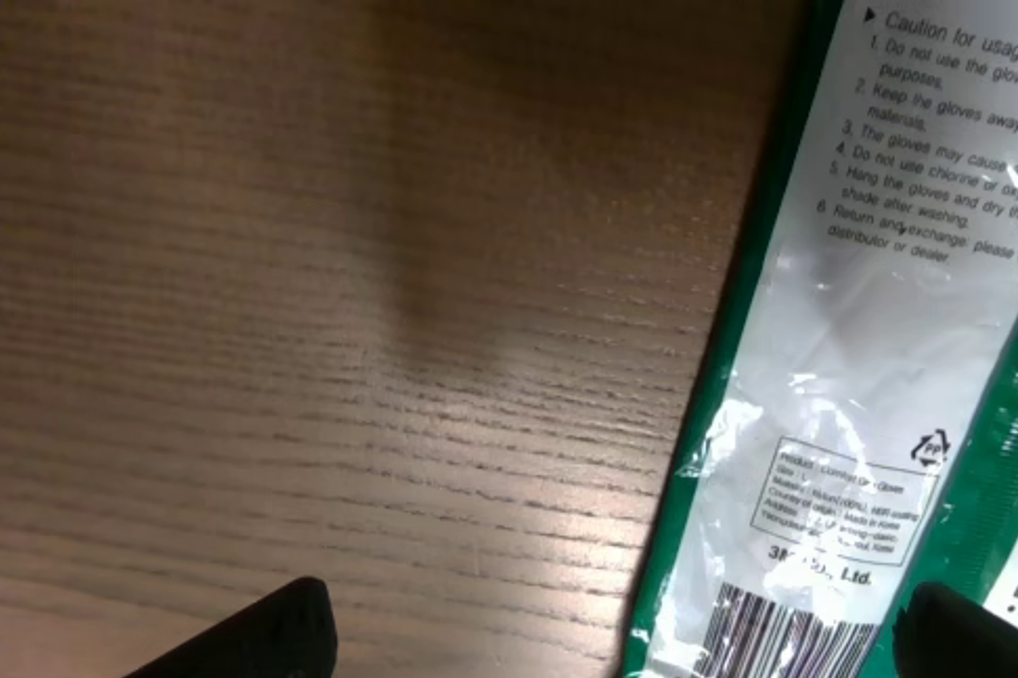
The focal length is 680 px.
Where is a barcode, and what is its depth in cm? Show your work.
Pixel: (782, 660)
Endpoints: (707, 635), (855, 675)
Size in the image = √((855 - 707)² + (675 - 635)²) = 153 px
Actual size ≈ 3.4 cm
Depth = focal length · actual size / size in the image = 680 · 3.4 / 153 = 15.1 cm
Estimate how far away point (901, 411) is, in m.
0.133
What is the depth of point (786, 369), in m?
0.132
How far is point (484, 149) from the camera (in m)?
0.125
